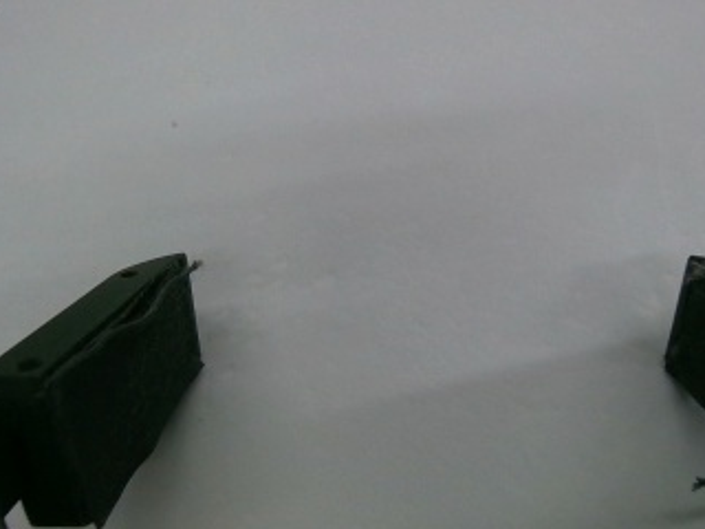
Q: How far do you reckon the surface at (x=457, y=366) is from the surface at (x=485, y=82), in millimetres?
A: 97mm.
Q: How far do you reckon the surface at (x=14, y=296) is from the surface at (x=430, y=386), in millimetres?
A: 122mm.
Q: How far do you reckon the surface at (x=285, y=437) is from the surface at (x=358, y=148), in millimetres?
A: 89mm.
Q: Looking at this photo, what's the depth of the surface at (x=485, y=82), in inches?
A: 6.3in.
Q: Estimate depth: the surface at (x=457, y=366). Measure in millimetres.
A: 125mm.
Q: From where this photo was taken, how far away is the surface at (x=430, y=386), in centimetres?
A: 12.4cm.
